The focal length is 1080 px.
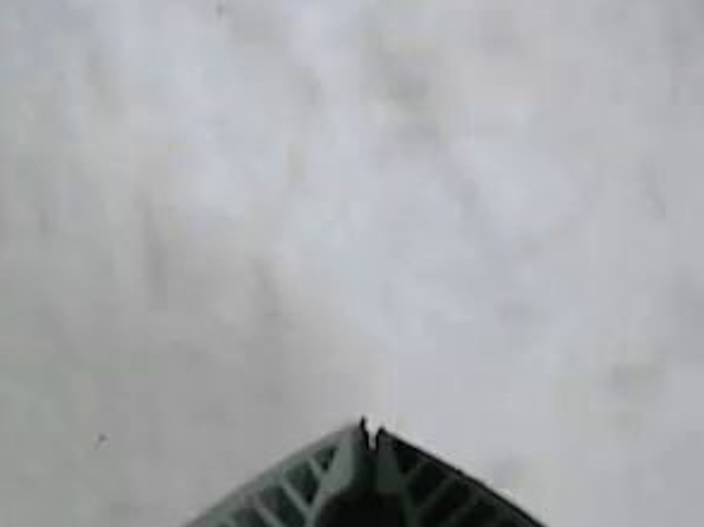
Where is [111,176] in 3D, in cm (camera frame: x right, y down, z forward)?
(-3.5, -1.3, 16.0)

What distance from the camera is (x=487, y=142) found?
14.6 cm

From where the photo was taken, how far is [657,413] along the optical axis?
0.143 meters

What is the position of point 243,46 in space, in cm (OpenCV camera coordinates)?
(-1.5, -3.0, 15.4)

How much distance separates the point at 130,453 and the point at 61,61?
58 millimetres

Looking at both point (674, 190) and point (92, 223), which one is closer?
point (674, 190)

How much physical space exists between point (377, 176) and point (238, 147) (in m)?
0.020

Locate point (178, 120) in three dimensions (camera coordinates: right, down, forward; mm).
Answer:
(-25, -20, 157)

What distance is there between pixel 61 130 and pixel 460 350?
6.6 cm

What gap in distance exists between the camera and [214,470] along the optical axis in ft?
0.520

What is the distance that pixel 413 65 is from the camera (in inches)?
5.82

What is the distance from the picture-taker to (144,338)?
0.524 feet

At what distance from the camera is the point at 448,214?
148 millimetres

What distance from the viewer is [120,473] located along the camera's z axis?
0.531ft

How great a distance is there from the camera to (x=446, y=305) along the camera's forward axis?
0.488 ft

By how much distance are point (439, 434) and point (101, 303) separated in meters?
0.053

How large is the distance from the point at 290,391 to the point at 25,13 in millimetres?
67

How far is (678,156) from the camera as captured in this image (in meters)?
0.140

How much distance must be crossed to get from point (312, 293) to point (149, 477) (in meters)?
0.037
